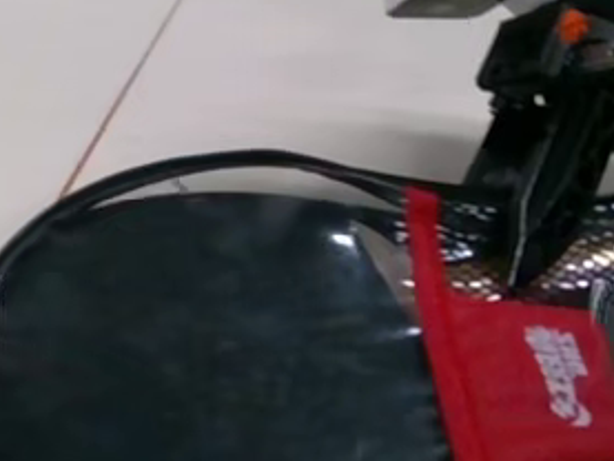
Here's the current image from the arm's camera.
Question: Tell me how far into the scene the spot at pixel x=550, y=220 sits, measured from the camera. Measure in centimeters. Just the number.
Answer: 31.9

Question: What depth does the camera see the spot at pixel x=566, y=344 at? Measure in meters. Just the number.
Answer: 0.298

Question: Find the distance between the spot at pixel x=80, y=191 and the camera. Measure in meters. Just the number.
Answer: 0.347

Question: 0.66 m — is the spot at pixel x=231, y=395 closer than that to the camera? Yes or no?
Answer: yes

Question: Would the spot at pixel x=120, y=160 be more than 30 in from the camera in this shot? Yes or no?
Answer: no

